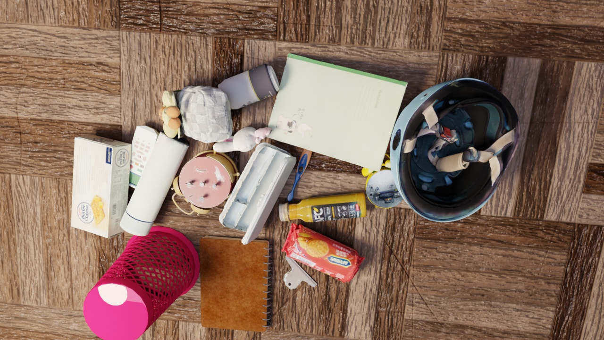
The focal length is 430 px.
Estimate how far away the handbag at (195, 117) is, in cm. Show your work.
Opposite edges: (158, 114), (231, 114)
True size across the line of sight ≈ 14.2 cm
Size in pixels = 231 − 158 = 73 px
Depth = focal length × true size ÷ size in pixels = 430 × 14.2 ÷ 73 = 83.6 cm
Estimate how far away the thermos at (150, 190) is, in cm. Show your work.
Opposite edges: (174, 138), (132, 234)
True size across the line of sight ≈ 22.6 cm
Size in pixels = √((174 − 132)² + (234 − 138)²) = 105 px
Depth = focal length × true size ÷ size in pixels = 430 × 22.6 ÷ 105 = 92.6 cm
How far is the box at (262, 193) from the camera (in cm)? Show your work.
Opposite edges: (289, 152), (242, 243)
True size across the line of sight ≈ 21.3 cm
Size in pixels = √((289 − 242)² + (243 − 152)²) = 102 px
Depth = focal length × true size ÷ size in pixels = 430 × 21.3 ÷ 102 = 89.8 cm
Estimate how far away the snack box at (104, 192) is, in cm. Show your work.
Opposite edges: (103, 137), (96, 234)
True size across the line of sight ≈ 21.4 cm
Size in pixels = √((103 − 96)² + (234 − 137)²) = 97 px
Depth = focal length × true size ÷ size in pixels = 430 × 21.4 ÷ 97 = 94.9 cm
